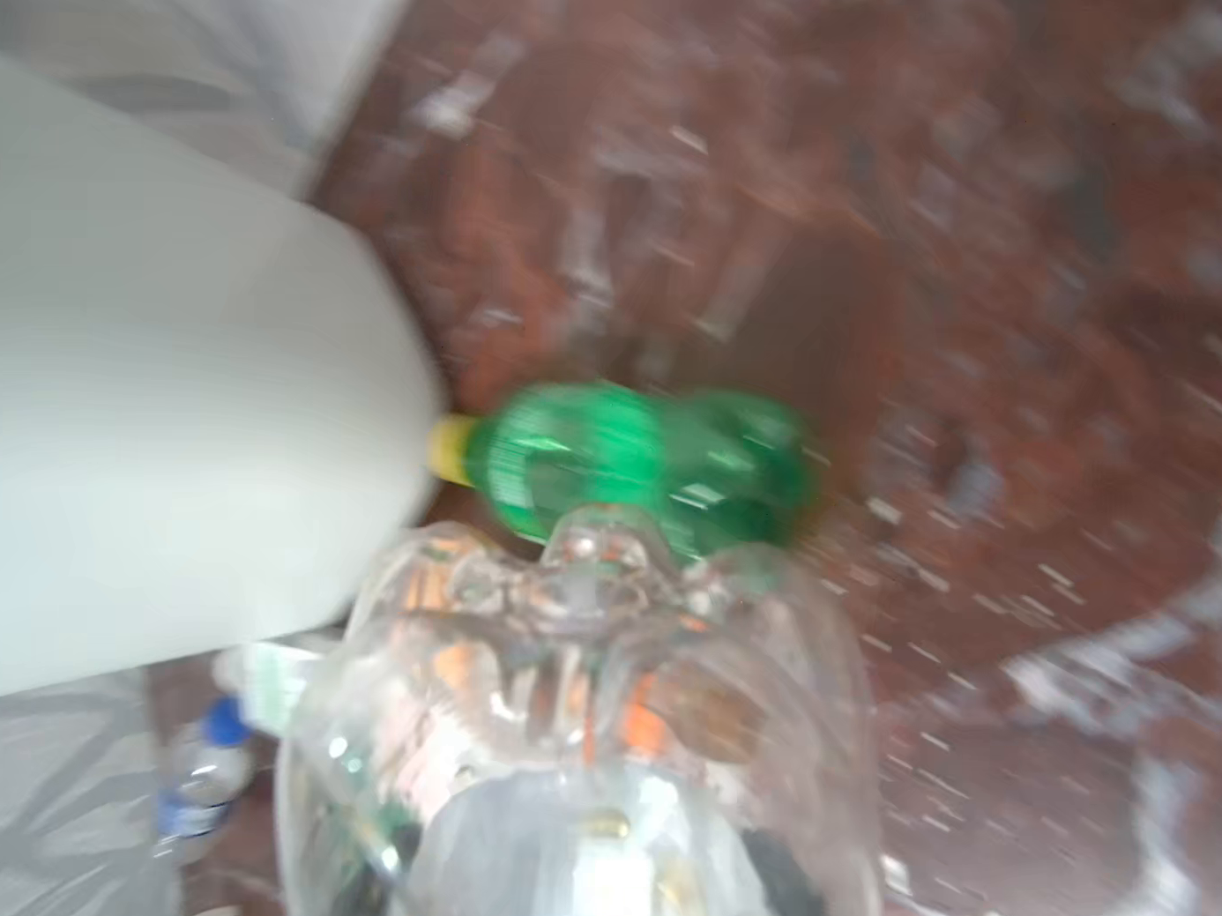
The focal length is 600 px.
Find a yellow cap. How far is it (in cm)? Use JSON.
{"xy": [450, 434], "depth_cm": 27.2}
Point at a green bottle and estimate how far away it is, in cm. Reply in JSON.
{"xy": [704, 459], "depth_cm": 18.0}
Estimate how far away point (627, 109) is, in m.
0.262
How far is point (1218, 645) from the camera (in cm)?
14.9
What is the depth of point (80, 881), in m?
0.624
